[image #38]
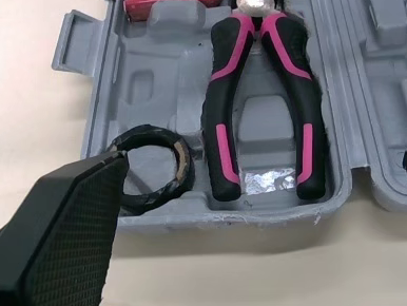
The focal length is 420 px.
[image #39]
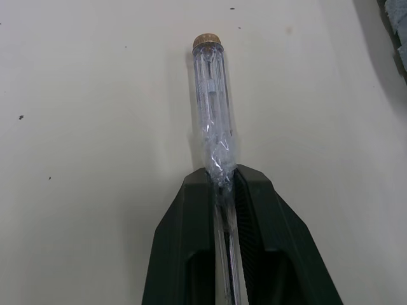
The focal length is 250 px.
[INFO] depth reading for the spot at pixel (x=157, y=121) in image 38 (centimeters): 22
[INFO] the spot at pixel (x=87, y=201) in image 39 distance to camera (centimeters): 10
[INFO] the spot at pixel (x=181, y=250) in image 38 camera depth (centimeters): 19
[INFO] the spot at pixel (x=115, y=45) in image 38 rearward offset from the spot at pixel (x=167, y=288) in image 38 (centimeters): 5
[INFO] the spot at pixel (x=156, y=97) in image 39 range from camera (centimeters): 11
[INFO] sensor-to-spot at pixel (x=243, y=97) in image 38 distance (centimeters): 21
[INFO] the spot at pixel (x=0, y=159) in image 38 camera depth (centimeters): 23
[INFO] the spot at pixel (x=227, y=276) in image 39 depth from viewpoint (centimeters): 9
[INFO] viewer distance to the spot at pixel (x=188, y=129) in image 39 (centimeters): 11
